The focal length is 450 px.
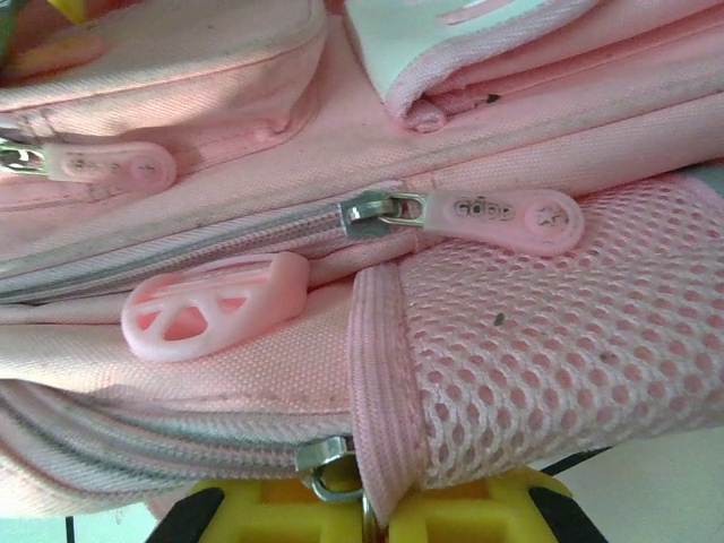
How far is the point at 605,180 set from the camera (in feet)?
0.333

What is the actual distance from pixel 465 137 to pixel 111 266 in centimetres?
8.7

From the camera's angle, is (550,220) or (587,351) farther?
(550,220)

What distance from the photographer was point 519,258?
90 millimetres

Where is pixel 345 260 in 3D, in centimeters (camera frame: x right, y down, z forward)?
(-0.4, -0.3, 10.0)

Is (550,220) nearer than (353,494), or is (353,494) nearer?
(353,494)

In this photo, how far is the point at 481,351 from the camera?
69 mm

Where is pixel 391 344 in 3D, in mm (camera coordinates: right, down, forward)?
(5, 11, 71)

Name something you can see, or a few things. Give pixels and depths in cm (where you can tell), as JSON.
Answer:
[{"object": "star", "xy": [551, 217], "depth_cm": 8.9}, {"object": "net pocket", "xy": [543, 350]}, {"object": "round pink rubber tag", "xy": [215, 306], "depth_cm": 8.4}]

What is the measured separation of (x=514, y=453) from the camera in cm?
6.4

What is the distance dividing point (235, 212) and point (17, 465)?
0.063m

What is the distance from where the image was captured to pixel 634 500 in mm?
170

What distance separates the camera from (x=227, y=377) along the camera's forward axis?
75mm

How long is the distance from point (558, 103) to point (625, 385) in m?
0.068

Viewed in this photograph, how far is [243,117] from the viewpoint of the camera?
11.8cm

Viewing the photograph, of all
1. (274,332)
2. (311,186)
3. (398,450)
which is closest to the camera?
(398,450)

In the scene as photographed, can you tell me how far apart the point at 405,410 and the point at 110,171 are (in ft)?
0.321

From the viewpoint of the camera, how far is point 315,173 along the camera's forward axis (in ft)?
0.345
